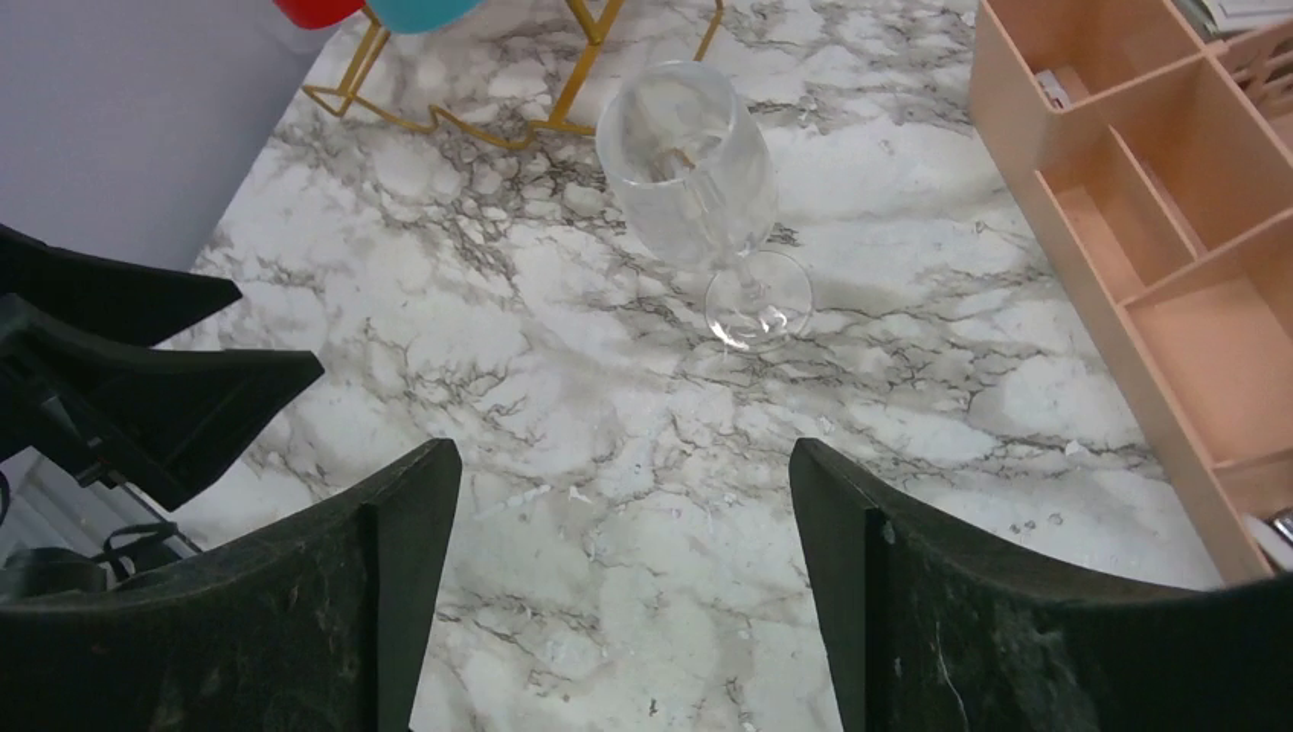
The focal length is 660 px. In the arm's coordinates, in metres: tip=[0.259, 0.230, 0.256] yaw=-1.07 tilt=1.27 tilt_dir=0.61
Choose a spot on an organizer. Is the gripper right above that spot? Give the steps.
Organizer: pixel (1115, 145)
Spot straight below the gripper: (794, 558)
Gap right in the image ≈ 0.177 m
Gap up in the image ≈ 0.175 m
Image right, in the arm's axes = (cos(yaw), sin(yaw)) = (cos(-1.07), sin(-1.07)) = (0.480, -0.877)
Image up, in the arm's axes = (-sin(yaw), cos(yaw)) = (0.877, 0.480)
Move = gap right × image right + gap up × image up = 0.177 × (0.480, -0.877) + 0.175 × (0.877, 0.480) = (0.238, -0.071) m
Goal = tip + move = (0.259, 0.230) + (0.238, -0.071) = (0.497, 0.159) m
Length of the move = √(0.238² + (-0.071)²) = 0.248 m
Lined up (within 0.02 m)? 0.248 ≥ 0.02, so no
